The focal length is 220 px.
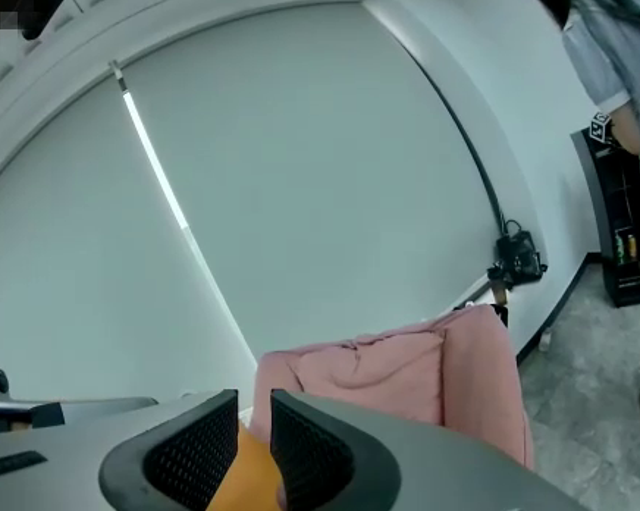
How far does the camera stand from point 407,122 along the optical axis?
1.141m

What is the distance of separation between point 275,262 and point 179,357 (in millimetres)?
596

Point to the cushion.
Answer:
(241, 507)

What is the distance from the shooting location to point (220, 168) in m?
0.853

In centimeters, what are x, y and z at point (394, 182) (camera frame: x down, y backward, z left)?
(-34.9, -108.4, -36.4)

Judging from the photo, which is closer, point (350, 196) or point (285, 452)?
point (285, 452)

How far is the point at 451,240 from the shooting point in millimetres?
1179

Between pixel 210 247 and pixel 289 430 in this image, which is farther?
pixel 210 247

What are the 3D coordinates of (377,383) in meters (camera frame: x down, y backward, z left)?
(0.289, -0.473, -0.145)

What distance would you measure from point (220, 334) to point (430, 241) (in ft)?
3.591

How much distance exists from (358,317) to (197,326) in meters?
0.713

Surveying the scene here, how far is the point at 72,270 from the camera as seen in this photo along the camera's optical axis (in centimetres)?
61.7

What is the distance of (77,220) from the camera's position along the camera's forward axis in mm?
637

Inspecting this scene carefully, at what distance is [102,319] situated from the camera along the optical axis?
0.655m

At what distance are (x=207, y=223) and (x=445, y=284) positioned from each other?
3.939 feet

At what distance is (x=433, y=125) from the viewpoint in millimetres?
1201

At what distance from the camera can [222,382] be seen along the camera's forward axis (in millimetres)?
814
